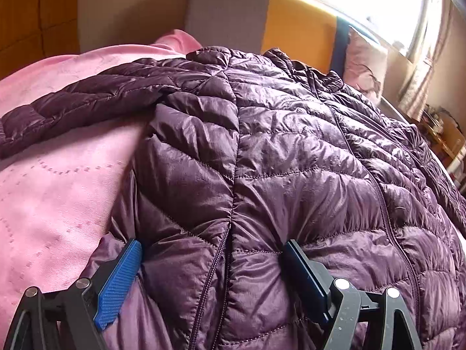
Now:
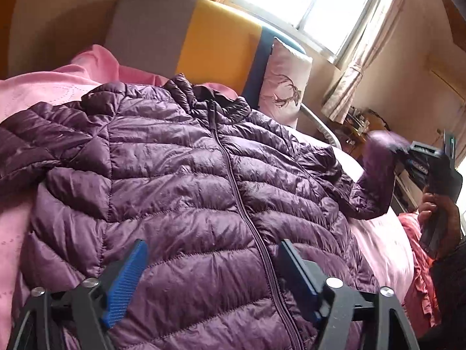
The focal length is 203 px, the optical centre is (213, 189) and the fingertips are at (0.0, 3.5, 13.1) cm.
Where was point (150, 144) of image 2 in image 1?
[267, 87]
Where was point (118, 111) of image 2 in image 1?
[229, 64]
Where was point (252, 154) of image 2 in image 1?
[353, 116]
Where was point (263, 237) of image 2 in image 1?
[374, 175]
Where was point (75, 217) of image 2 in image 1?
[206, 124]
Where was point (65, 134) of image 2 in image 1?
[183, 71]
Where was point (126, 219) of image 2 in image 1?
[258, 131]
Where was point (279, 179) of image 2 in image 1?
[378, 140]
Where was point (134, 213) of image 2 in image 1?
[265, 128]
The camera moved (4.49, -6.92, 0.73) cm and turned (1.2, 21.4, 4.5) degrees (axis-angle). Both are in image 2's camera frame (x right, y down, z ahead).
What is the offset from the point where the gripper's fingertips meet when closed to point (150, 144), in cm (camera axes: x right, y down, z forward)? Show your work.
Match in image 1: (267, 87)
Lens distortion: too large to triangulate
Depth ≈ 23.0 cm
Right of the camera ≈ -7.5 cm
Down from the camera ≈ -5.4 cm
Offset = (right, down, depth) - fingertips = (-7.5, -5.4, 23.0) - (0.0, 3.5, 13.1) = (-7.5, -8.9, 9.9) cm
Between the fingers? no
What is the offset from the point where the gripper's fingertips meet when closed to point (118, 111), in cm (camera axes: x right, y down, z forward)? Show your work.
Match in image 1: (229, 64)
Lens distortion: too large to triangulate
Depth ≈ 24.7 cm
Right of the camera ≈ -13.3 cm
Down from the camera ≈ -11.0 cm
Offset = (right, down, depth) - fingertips = (-13.3, -11.0, 24.7) - (0.0, 3.5, 13.1) = (-13.3, -14.5, 11.6) cm
Between the fingers? no
